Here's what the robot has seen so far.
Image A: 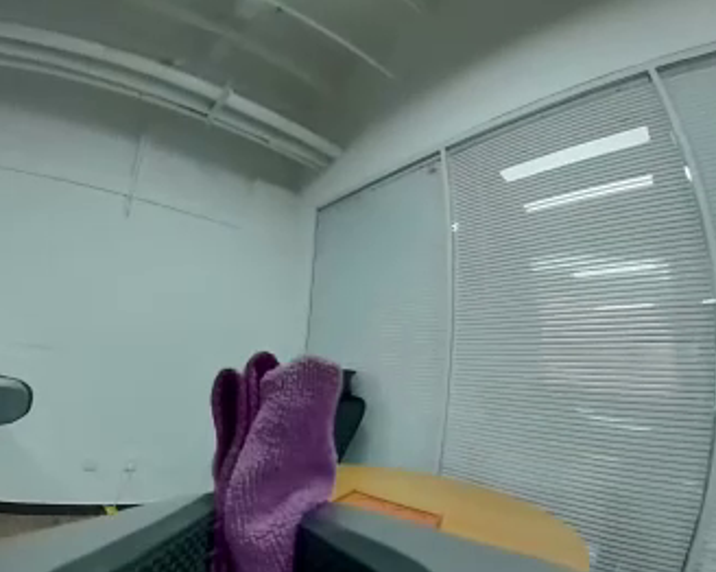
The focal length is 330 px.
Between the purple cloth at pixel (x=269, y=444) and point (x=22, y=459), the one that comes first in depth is the purple cloth at pixel (x=269, y=444).
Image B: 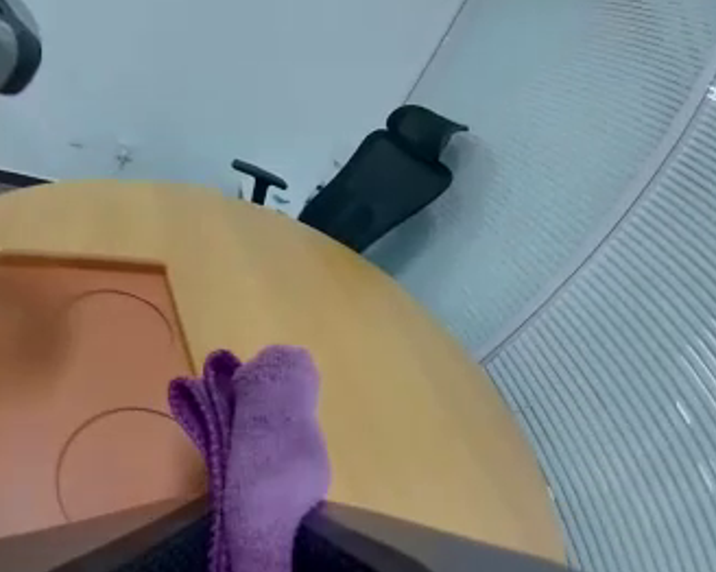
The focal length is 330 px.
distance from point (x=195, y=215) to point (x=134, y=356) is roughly 0.40 meters
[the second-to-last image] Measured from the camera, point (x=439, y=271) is 1.85 meters away.
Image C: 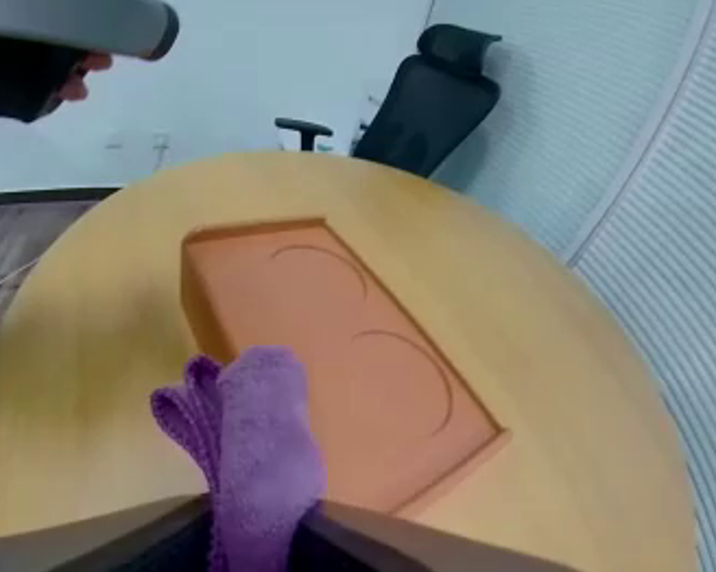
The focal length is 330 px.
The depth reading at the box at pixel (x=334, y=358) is 0.22 meters.
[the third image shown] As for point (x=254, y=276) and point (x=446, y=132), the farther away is point (x=446, y=132).
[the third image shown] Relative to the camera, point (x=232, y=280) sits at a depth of 0.23 meters.
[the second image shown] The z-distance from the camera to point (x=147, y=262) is 0.24 meters.
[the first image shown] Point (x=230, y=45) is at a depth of 2.32 meters.
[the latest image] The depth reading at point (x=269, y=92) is 1.62 meters.
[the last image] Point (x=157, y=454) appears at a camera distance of 0.18 meters.
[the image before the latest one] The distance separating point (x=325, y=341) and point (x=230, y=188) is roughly 1.64 meters.
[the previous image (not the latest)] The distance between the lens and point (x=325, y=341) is 0.45 meters.
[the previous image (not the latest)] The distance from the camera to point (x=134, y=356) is 0.18 meters.
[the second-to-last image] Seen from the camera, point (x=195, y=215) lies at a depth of 0.52 meters.
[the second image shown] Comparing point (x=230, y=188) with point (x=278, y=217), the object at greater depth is point (x=230, y=188).
